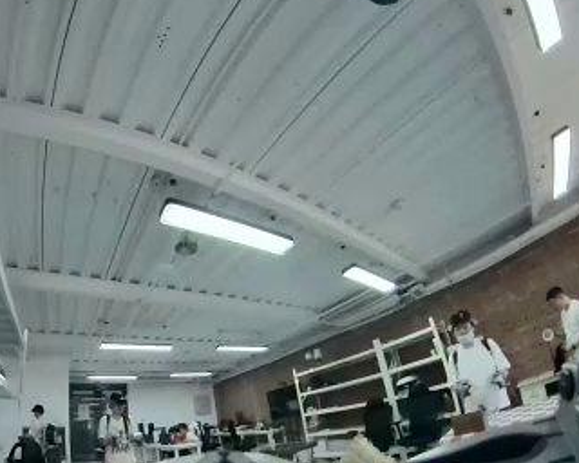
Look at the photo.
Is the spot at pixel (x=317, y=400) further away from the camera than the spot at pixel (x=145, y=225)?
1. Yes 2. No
1. Yes

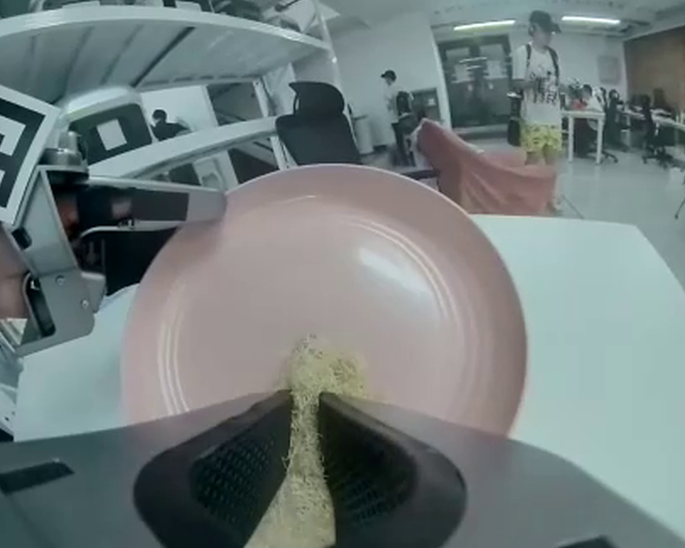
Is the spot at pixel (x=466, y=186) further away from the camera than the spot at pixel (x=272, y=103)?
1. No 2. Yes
1. No

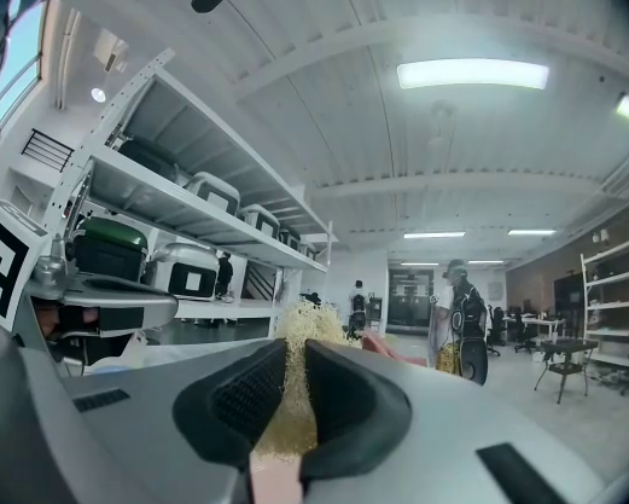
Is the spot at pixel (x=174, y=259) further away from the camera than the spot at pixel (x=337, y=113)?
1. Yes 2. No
2. No

